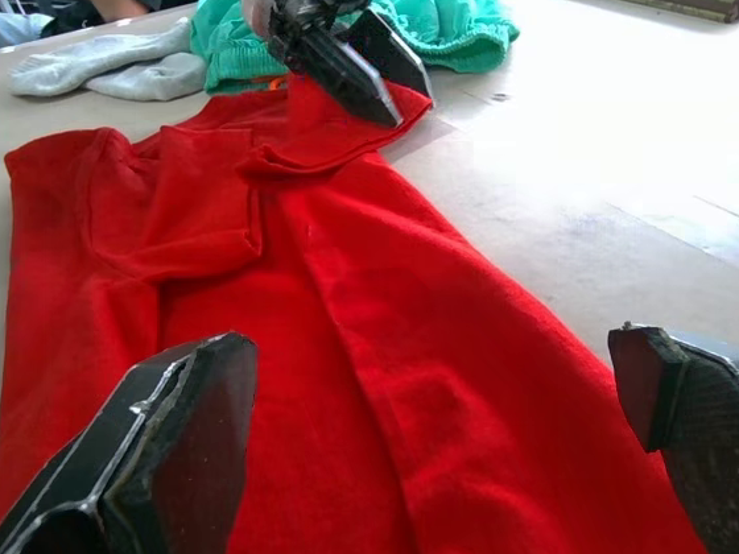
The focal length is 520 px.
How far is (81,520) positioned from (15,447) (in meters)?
0.136

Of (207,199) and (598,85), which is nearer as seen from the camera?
(207,199)

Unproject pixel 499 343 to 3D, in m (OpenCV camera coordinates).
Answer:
(0.044, 0.022, 0.172)

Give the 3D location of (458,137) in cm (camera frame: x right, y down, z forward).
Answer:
(5.1, -7.9, 29.5)

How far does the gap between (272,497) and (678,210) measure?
0.671 feet

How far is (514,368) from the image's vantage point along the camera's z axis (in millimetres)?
164

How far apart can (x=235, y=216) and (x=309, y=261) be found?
5.1cm

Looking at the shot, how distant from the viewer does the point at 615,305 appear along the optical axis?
7.44 inches

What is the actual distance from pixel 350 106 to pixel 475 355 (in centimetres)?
17.8

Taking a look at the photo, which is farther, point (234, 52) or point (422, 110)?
point (234, 52)

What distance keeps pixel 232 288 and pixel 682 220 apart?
0.642 feet

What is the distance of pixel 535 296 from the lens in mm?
199

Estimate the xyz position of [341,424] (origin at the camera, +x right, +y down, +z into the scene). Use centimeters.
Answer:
(-0.9, 4.7, 16.4)

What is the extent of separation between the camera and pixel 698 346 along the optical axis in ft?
0.252

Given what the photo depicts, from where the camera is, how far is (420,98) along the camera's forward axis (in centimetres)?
29.6

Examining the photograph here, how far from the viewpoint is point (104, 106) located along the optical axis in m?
0.409

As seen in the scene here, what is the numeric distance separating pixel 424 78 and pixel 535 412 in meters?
0.229

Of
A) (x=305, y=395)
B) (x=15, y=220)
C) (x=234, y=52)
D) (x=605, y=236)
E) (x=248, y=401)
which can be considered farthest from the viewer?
(x=234, y=52)

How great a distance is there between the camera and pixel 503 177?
10.20 inches

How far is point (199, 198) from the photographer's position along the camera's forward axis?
264 mm

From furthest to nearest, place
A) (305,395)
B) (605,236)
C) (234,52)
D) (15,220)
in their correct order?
(234,52), (15,220), (605,236), (305,395)

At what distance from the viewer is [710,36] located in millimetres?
370
